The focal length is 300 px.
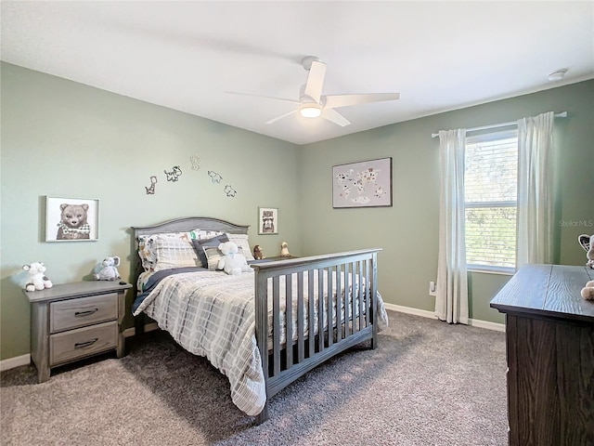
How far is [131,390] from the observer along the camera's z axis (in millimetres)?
2033

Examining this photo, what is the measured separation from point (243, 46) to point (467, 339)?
3.26 meters

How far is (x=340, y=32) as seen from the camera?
201cm

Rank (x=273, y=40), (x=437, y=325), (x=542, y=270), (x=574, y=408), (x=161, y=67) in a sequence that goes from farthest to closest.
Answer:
(x=437, y=325)
(x=161, y=67)
(x=273, y=40)
(x=542, y=270)
(x=574, y=408)

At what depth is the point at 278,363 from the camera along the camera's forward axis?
73.2 inches

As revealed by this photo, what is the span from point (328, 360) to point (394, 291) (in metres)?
1.83

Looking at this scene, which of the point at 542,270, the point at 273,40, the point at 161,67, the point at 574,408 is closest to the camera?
the point at 574,408

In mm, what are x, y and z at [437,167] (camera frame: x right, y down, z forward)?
(1696, -666, 3562)

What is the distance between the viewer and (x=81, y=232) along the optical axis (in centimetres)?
274

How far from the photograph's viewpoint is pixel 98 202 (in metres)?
2.86

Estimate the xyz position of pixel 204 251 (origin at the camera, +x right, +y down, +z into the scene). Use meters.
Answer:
(-0.99, 0.30, 3.18)

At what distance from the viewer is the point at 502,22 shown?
1899mm

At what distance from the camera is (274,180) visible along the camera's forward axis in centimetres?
459

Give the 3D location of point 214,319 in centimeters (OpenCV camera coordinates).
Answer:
(-57, 67, 205)

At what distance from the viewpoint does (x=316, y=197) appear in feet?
15.7

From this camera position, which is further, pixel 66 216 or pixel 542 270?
pixel 66 216

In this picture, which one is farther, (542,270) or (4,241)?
(4,241)

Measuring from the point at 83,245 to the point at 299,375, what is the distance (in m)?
2.31

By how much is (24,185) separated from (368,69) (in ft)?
9.96

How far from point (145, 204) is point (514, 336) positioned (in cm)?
329

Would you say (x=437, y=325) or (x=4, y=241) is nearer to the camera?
(x=4, y=241)

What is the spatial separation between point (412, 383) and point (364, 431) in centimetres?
66

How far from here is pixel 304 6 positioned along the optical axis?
1754 mm
